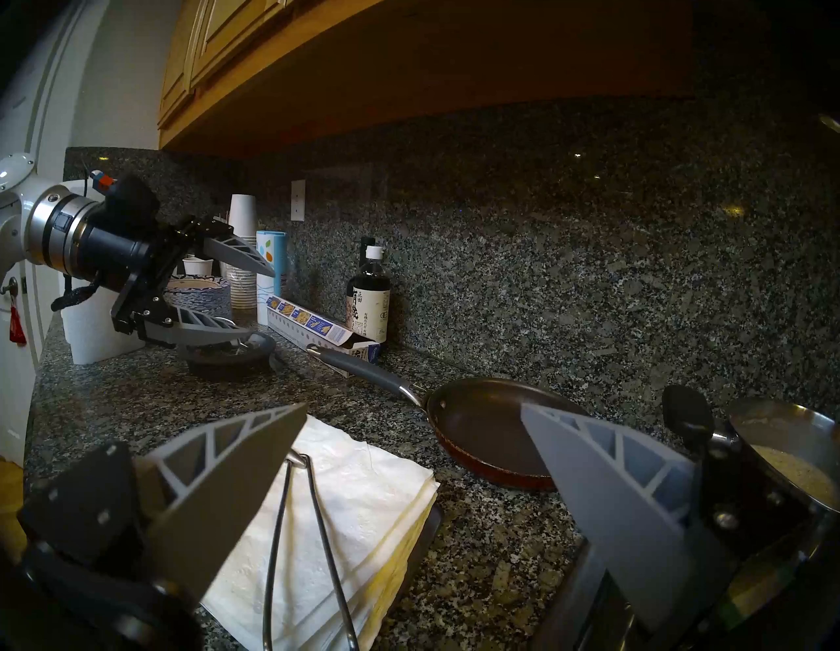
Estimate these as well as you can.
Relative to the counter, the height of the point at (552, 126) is 16.3 inches.
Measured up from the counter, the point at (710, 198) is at 13.0 inches.
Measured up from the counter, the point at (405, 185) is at 12.9 inches.
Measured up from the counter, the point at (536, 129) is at 16.2 inches.
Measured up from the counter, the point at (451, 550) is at 0.0 inches.
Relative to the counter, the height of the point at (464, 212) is 11.1 inches.
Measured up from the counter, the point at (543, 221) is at 10.8 inches.
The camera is 9.2 inches above the counter.
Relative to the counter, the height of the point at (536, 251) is 9.1 inches.
